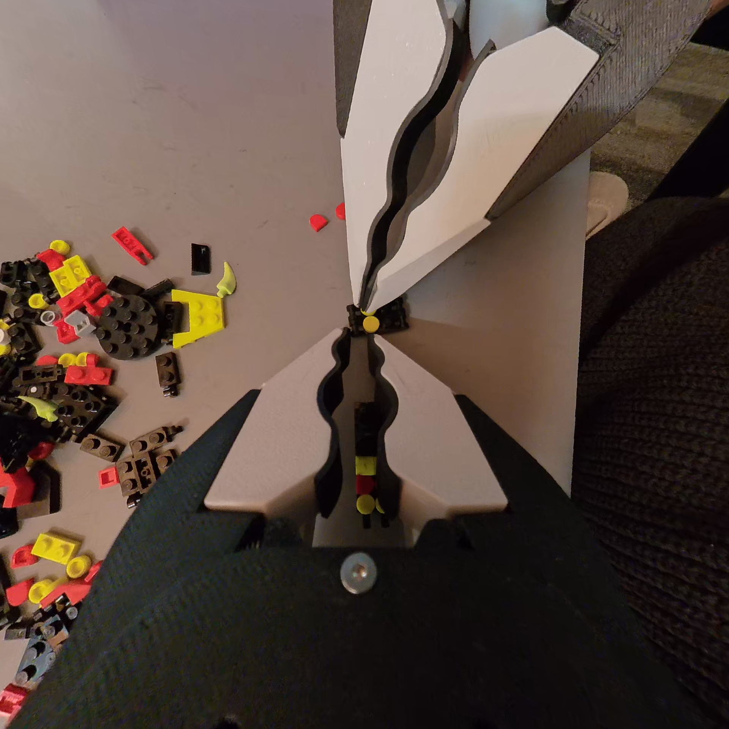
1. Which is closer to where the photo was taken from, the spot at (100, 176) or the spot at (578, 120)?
The spot at (578, 120).
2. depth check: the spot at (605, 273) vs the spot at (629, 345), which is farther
The spot at (605, 273).
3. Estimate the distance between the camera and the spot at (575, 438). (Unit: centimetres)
About 15.0 cm.
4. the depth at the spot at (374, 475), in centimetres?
About 13.4 cm.
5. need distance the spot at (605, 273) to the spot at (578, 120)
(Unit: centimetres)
About 12.3 cm.
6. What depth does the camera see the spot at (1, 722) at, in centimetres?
About 11.8 cm.
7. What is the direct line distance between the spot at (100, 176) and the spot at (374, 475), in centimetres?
About 22.0 cm.
